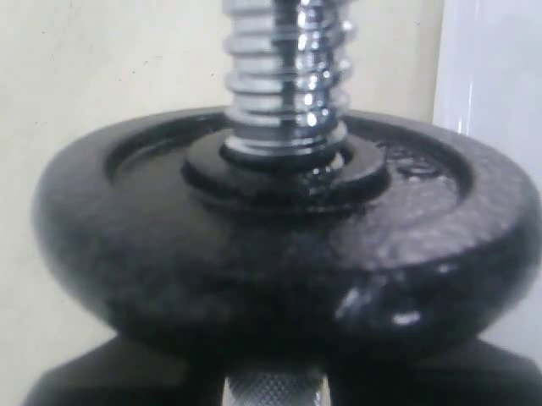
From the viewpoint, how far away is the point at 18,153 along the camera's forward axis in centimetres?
32.5

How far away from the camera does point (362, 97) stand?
0.232 metres

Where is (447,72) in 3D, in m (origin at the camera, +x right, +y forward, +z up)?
(0.097, 0.230, 0.061)

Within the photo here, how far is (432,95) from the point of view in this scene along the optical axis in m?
0.226

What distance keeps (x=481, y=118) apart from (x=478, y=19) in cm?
5.9

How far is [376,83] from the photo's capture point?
23.2 cm

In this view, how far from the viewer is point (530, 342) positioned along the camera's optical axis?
0.189 m

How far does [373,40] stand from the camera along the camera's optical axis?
0.794 feet

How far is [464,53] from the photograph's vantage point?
0.759ft

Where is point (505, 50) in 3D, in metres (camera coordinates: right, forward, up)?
(0.128, 0.228, 0.073)

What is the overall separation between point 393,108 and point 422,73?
0.086 feet

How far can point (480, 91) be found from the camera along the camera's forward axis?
0.741 ft
